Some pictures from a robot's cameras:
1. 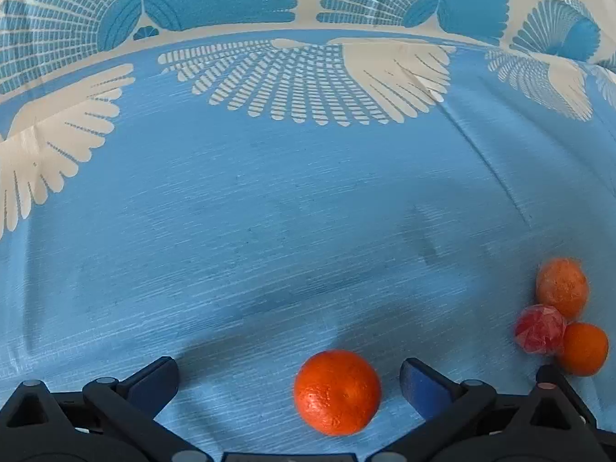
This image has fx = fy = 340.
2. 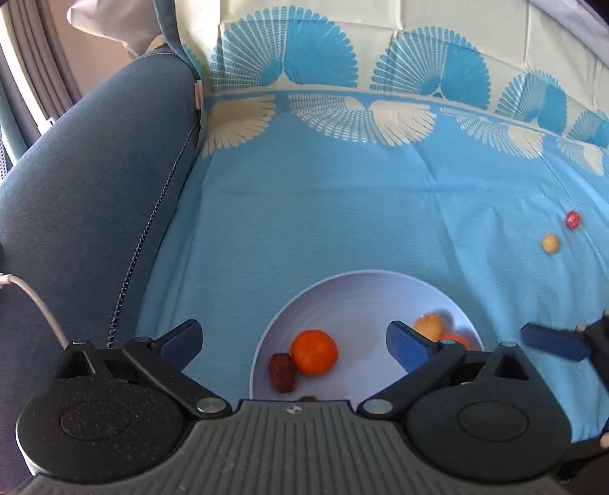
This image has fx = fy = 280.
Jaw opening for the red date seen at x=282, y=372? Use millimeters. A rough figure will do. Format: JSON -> {"answer_mm": 22}
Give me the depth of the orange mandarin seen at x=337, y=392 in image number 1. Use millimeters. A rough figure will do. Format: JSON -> {"answer_mm": 124}
